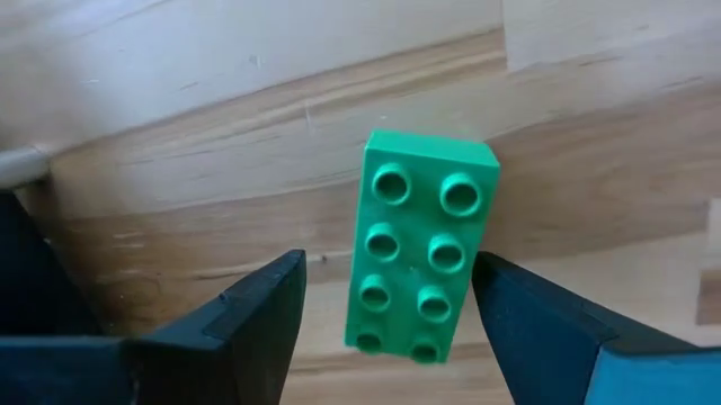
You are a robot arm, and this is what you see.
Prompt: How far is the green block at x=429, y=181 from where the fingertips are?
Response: Close to 3.6 centimetres.

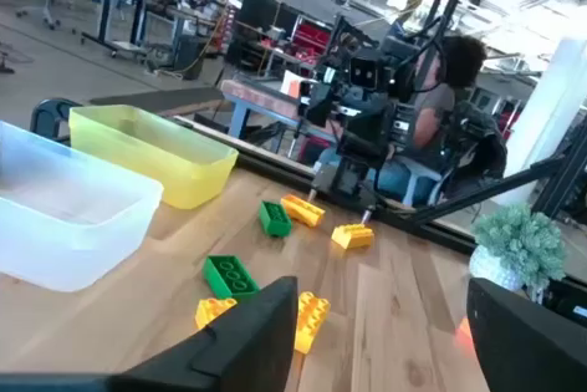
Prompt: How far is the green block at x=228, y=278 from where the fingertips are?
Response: Close to 30.2 centimetres.

